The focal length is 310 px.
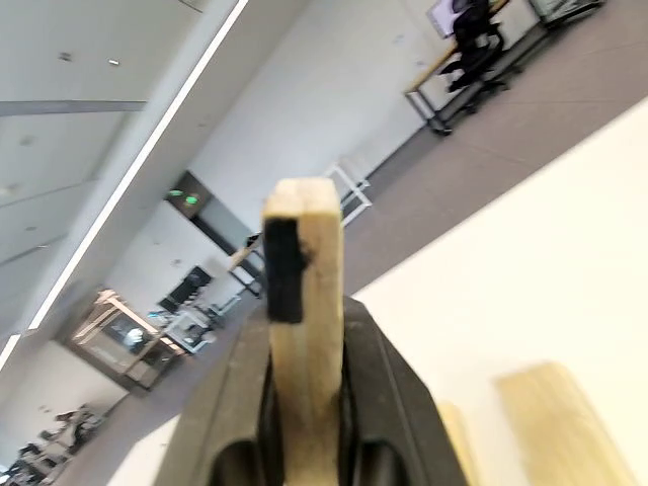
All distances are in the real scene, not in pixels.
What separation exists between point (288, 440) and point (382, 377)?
0.024 meters

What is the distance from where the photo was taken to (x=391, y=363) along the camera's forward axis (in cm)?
6.5

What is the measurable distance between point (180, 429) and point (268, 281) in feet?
0.103

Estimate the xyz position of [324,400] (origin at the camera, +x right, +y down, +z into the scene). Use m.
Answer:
(0.001, 0.027, 0.061)

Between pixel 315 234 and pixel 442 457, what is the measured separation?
4.4 cm

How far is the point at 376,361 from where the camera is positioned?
0.065 metres

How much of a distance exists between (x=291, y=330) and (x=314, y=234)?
19 millimetres

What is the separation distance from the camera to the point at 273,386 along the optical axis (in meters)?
0.062

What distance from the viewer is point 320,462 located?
0.066m

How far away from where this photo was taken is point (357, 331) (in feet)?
0.237

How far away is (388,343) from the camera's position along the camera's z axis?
7.1 cm

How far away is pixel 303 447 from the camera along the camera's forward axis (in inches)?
2.56

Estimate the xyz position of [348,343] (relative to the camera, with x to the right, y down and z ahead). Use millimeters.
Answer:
(6, 18, 68)

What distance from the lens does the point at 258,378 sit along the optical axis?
6.1 cm

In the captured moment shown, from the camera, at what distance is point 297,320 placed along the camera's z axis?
0.192 ft

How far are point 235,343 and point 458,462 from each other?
50 mm

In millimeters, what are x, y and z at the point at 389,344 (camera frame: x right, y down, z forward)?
(16, 19, 71)
